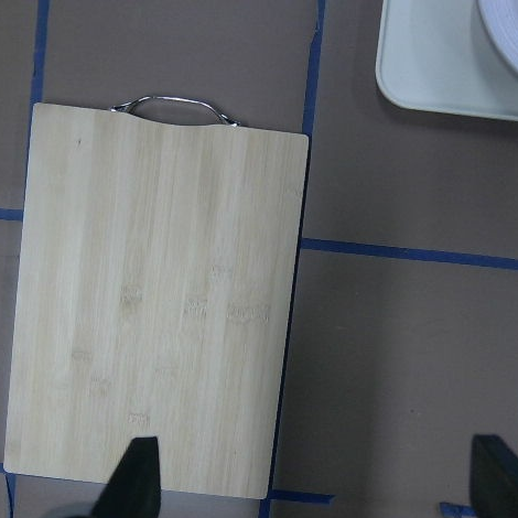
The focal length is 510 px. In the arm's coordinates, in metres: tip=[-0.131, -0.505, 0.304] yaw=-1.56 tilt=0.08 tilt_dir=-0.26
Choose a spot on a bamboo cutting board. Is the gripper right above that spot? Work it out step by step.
Bamboo cutting board: at (159, 247)
Spot straight below the gripper: (280, 320)
Gap right in the image ≈ -0.106 m
Gap up in the image ≈ 0.067 m
Image right, in the arm's axes = (cos(yaw), sin(yaw)) = (cos(-1.56), sin(-1.56)) = (0.011, -1.000)
Image up, in the arm's axes = (-sin(yaw), cos(yaw)) = (1.000, 0.011)
Move = gap right * image right + gap up * image up = -0.106 * (0.011, -1.000) + 0.067 * (1.000, 0.011) = (0.066, 0.107) m
Goal = tip + move = (-0.131, -0.505) + (0.066, 0.107) = (-0.065, -0.398) m
Length of the move = sqrt(0.066^2 + 0.107^2) = 0.126 m
Lined up (within 0.02 m)? 0.126 >= 0.02, so no
